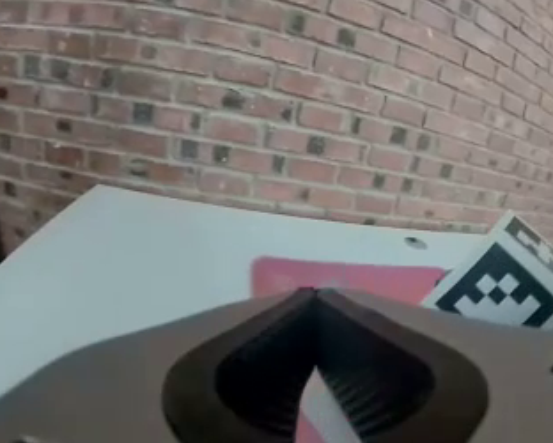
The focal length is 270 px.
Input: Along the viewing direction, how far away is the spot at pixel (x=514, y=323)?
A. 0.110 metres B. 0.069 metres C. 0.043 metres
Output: A.
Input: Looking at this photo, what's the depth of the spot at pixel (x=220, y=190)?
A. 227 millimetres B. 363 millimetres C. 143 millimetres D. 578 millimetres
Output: D.
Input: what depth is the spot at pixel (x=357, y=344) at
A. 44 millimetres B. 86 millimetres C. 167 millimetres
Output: B.
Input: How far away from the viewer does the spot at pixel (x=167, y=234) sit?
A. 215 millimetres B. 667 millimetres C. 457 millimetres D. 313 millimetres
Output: C.
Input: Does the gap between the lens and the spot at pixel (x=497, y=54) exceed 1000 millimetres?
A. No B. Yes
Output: A.
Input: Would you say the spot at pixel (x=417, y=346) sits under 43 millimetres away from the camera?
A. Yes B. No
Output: B.
